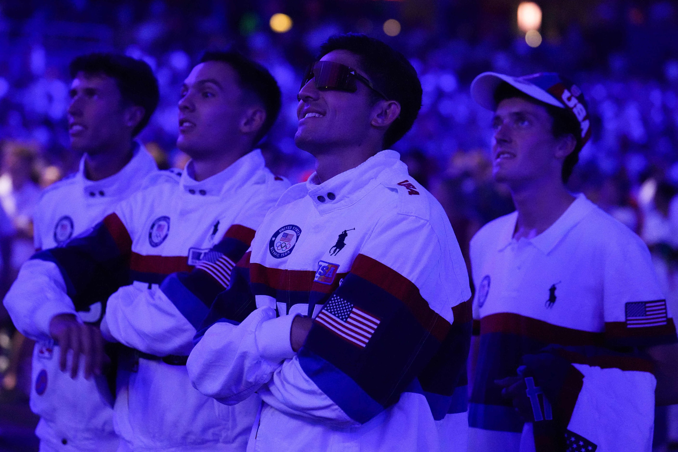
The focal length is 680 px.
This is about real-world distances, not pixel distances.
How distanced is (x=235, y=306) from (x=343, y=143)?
571mm

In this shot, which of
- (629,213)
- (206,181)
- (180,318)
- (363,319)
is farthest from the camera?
(629,213)

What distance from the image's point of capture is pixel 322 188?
74.2 inches

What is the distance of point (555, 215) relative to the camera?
8.54ft

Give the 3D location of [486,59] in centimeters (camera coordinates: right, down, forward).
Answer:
(372, -420, 1720)

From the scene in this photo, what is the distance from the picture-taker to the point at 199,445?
2.35m

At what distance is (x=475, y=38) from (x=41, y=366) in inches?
729

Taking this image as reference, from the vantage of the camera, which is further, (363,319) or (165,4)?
(165,4)

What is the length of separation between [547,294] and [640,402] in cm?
48

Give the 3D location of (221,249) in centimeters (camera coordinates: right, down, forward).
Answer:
(-41, 8, 239)

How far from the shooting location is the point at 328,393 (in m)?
1.57

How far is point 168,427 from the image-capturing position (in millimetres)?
2365

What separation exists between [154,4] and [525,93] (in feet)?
43.8

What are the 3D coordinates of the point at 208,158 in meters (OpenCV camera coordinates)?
(-0.53, -0.27, 2.77)

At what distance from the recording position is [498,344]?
2525 mm

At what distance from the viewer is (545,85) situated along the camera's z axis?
8.83 feet

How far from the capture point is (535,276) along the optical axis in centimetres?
253

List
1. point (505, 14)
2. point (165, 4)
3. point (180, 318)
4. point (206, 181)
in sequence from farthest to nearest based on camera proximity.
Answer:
1. point (505, 14)
2. point (165, 4)
3. point (206, 181)
4. point (180, 318)

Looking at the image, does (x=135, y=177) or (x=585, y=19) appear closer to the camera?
(x=135, y=177)

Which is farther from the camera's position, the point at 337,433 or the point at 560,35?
the point at 560,35

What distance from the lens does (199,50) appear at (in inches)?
496

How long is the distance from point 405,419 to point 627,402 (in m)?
0.90

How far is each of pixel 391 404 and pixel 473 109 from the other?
46.7ft
